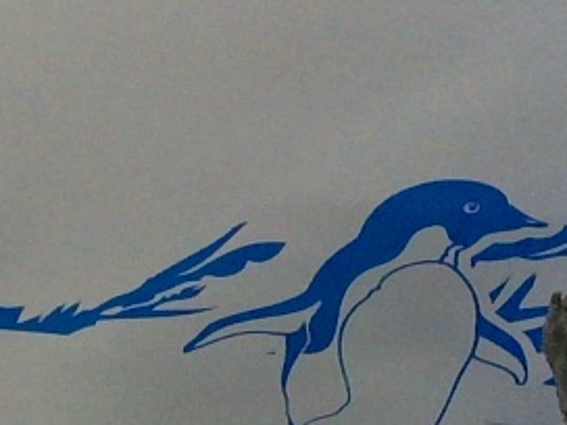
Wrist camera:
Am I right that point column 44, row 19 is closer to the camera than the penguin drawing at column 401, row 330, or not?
Yes

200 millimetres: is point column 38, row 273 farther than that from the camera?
Yes

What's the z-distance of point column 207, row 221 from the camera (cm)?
That's 24.2 centimetres.

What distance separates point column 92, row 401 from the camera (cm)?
That's 28.2 centimetres.

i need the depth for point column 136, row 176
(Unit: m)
Approximately 0.232 metres.

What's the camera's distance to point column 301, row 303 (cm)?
Looks like 26.0 centimetres.

